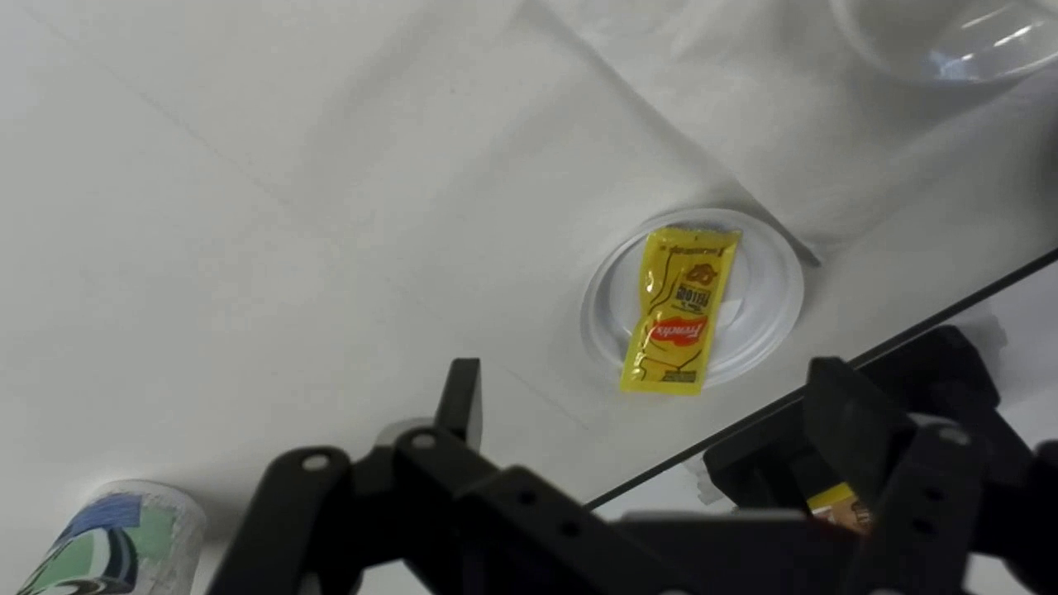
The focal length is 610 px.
### Is the yellow packet at (688, 254)'s width bigger than 0.016 metres? (Y/N)
Y

### Camera distance of the yellow packet at (688, 254)?
0.247 metres

